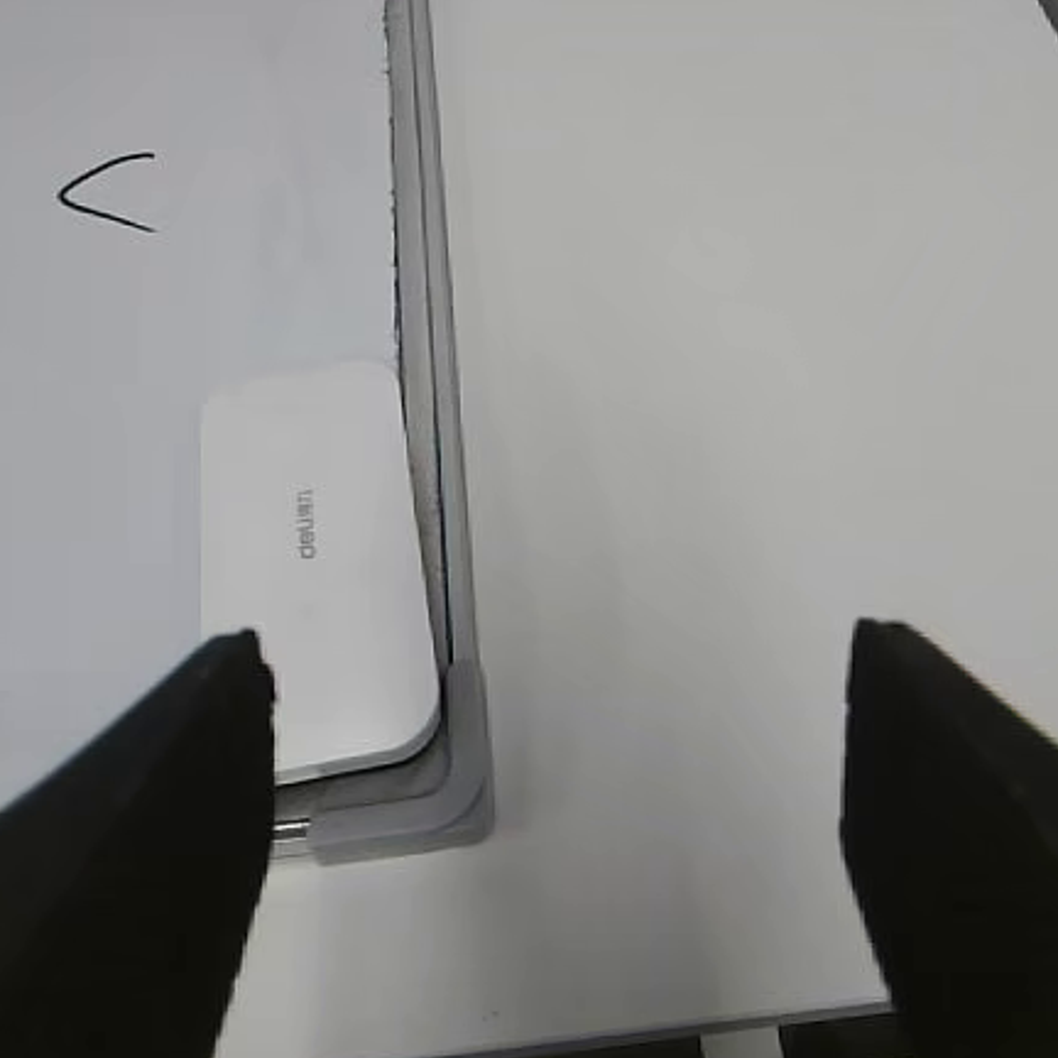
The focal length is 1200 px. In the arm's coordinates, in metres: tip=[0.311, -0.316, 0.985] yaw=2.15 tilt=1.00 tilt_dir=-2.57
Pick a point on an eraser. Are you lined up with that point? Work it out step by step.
Eraser: pixel (319, 564)
Where the gripper would land if lowered vertically: (529, 1021)
Offset right in the picture ≈ -0.061 m
Offset up in the picture ≈ 0.119 m
Picture right, in the arm's axes = (cos(yaw), sin(yaw)) = (cos(2.15), sin(2.15)) = (-0.547, 0.837)
Picture up, in the arm's axes = (-sin(yaw), cos(yaw)) = (-0.837, -0.547)
Move = offset right · picture right + offset up · picture up = -0.061 · (-0.547, 0.837) + 0.119 · (-0.837, -0.547) = (-0.066, -0.116) m
Target = tip + move = (0.311, -0.316) + (-0.066, -0.116) = (0.245, -0.432) m
Length of the move = √((-0.066)² + (-0.116)²) = 0.133 m
Lined up (within 0.02 m)? 0.133 ≥ 0.02, so no
